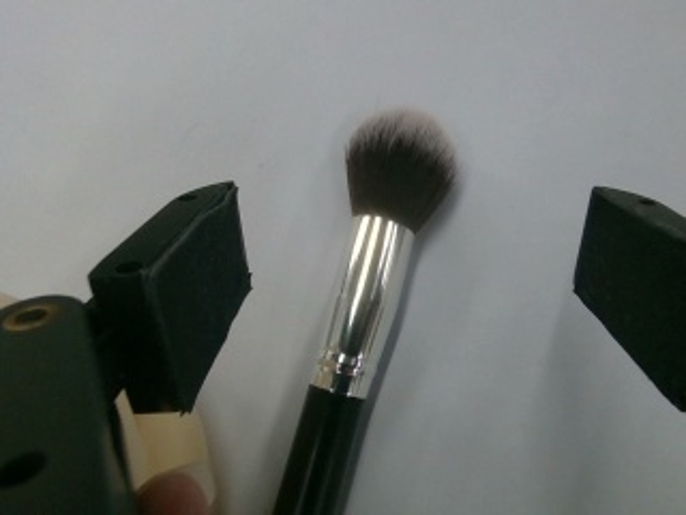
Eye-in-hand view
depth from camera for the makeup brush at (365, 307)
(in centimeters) Maybe 13.3 centimeters.
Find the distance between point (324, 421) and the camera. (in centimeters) 12.6 centimeters.
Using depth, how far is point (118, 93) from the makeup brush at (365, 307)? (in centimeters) Close to 13.2 centimeters.
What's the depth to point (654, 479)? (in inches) 4.8 inches from the camera.
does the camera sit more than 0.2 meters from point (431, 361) no
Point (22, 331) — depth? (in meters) Looks like 0.070 meters.
